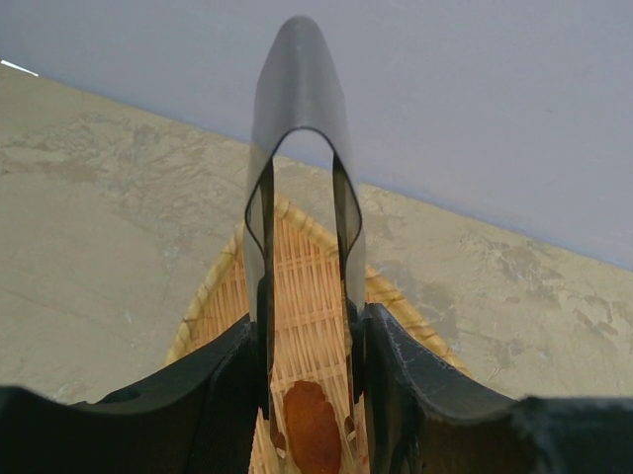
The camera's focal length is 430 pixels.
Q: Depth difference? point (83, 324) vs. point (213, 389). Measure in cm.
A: 21.9
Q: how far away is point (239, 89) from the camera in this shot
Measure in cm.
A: 34.2
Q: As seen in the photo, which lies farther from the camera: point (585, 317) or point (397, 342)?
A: point (585, 317)
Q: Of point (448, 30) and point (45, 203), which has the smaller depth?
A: point (448, 30)
